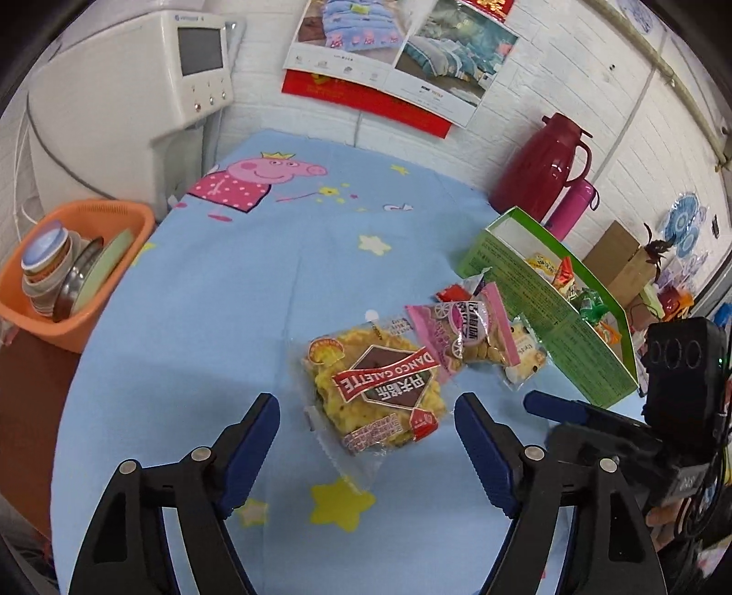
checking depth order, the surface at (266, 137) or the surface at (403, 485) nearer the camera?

The surface at (403, 485)

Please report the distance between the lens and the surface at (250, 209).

Roughly 28.1 cm

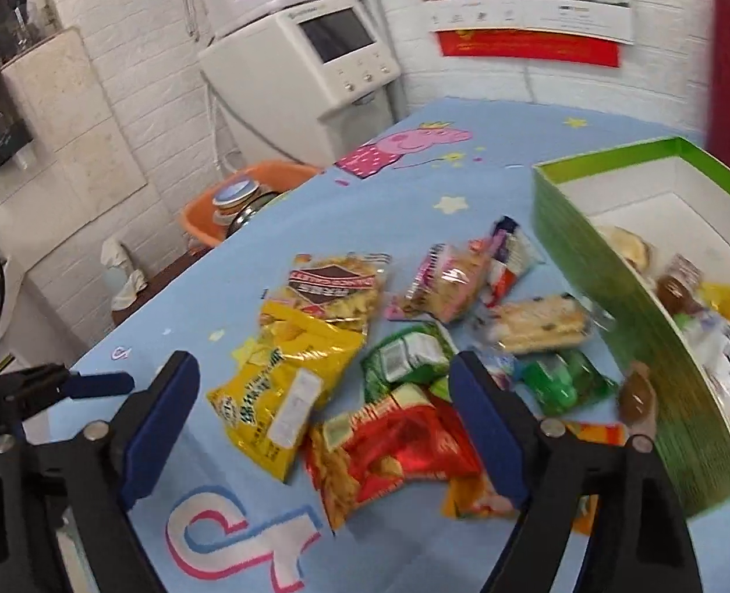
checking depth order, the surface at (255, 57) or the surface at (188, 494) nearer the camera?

The surface at (188, 494)

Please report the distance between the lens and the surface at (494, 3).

Roughly 42.1 cm

